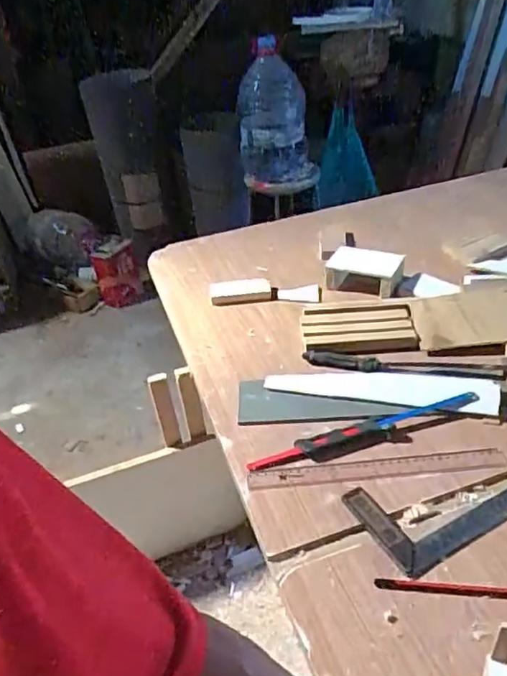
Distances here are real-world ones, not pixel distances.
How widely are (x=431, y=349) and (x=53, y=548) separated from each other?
703 mm

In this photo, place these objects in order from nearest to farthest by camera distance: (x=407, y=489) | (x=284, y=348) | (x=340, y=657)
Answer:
(x=340, y=657), (x=407, y=489), (x=284, y=348)

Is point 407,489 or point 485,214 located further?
point 485,214

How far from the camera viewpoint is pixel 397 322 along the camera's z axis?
2.910 feet

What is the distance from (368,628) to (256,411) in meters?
0.318

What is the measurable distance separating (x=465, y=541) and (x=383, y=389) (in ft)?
0.806

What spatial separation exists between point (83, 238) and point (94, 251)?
125mm

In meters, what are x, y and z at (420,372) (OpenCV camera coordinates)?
(0.238, 0.049, 0.811)

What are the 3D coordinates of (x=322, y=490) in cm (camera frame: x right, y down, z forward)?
(8.1, 17.8, 66.3)

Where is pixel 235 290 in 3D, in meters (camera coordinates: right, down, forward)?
(-0.031, -0.085, 1.031)

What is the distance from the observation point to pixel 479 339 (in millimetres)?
860

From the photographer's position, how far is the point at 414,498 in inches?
25.33

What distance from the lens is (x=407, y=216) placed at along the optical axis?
1275mm

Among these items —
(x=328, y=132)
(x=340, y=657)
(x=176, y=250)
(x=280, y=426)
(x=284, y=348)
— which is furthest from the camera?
(x=328, y=132)

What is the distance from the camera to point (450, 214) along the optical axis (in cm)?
131.3

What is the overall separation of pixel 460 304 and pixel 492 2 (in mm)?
1785

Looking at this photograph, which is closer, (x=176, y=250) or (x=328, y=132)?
(x=176, y=250)

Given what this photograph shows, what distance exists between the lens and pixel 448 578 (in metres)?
0.559

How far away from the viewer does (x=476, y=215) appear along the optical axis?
1.277m

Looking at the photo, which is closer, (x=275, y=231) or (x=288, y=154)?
(x=275, y=231)

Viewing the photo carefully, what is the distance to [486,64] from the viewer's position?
7.435 feet

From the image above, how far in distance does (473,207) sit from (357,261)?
0.468 m

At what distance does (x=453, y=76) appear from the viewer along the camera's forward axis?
7.780 ft
